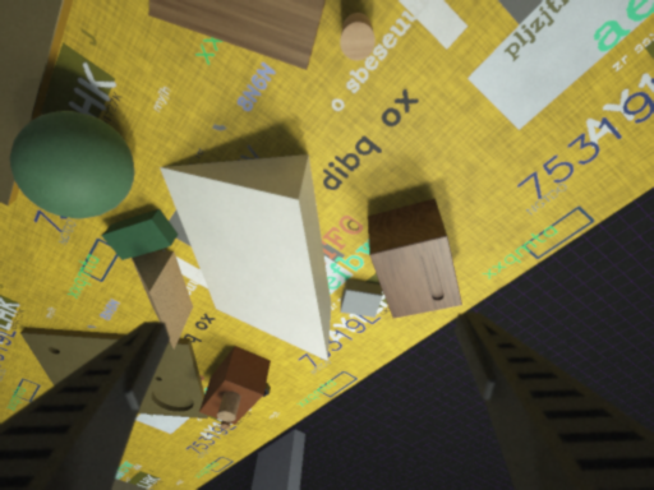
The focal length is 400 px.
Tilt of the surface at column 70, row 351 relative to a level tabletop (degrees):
0
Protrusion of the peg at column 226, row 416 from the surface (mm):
21
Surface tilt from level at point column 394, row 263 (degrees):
0
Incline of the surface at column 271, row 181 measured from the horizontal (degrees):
90
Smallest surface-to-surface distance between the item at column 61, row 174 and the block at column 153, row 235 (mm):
26
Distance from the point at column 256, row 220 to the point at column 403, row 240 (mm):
98
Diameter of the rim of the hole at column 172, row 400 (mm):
49
